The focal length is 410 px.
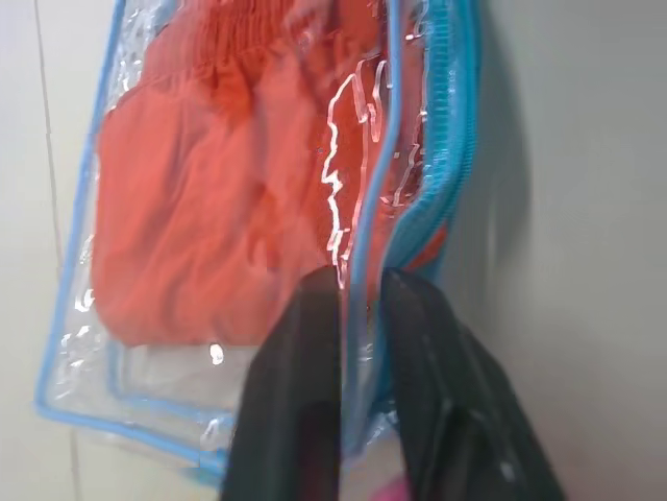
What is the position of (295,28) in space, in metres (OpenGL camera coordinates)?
(-0.012, 0.072, -0.131)

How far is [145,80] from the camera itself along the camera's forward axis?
0.160 metres

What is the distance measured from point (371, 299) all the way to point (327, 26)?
8.7 centimetres

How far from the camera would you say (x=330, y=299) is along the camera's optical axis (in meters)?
0.078

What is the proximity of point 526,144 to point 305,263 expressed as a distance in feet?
0.229

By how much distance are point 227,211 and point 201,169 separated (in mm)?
20

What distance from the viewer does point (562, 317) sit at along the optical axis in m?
0.102

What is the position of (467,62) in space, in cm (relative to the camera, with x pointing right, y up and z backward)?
(3.4, 4.9, -10.4)

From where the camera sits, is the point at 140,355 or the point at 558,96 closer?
the point at 558,96

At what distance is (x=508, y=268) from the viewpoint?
0.363ft

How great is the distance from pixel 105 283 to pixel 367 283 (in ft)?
0.363

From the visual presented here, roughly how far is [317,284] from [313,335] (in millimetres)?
14

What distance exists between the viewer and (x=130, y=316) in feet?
0.473

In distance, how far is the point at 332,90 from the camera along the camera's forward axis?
0.395 feet

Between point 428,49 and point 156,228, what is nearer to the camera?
point 428,49

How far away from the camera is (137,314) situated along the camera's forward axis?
14.3 centimetres

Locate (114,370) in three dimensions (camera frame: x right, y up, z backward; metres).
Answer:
(-0.089, -0.048, -0.165)

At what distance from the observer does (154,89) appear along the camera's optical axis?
0.509ft

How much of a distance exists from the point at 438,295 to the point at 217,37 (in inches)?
4.82

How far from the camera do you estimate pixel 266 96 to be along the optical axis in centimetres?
13.1

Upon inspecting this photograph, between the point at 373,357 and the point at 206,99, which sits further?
the point at 206,99
